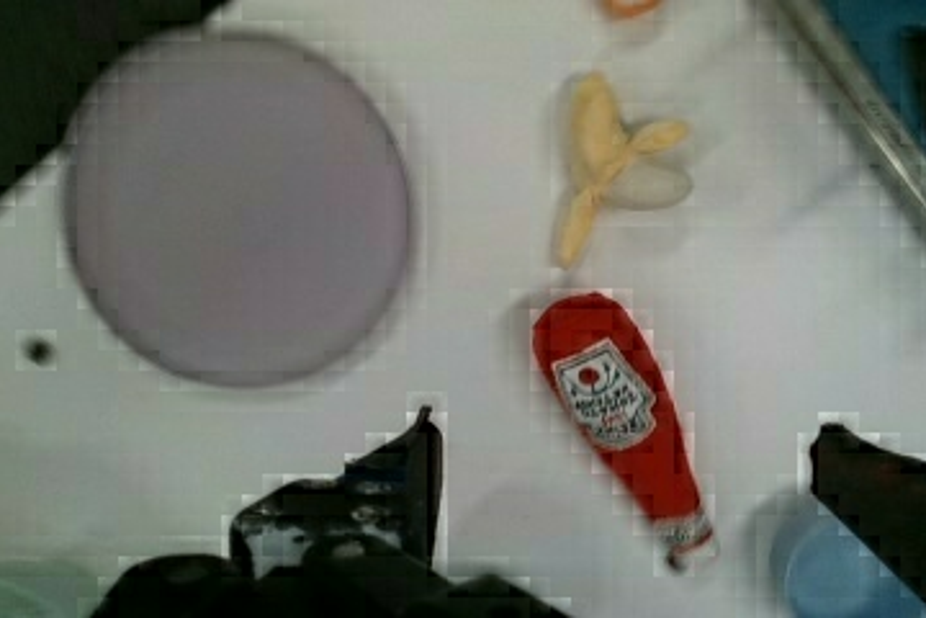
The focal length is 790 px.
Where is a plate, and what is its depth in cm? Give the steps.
Location: (235, 204)
Edges: (237, 34), (237, 384)
Size in pixels = 384 - 34 = 350 px
Actual size: about 23.1 cm
Depth = focal length * actual size / size in pixels = 790 * 23.1 / 350 = 52.1 cm
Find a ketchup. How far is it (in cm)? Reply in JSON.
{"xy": [618, 410], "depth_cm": 52.8}
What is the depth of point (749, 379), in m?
0.57
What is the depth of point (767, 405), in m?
0.57
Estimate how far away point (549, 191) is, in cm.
55.0
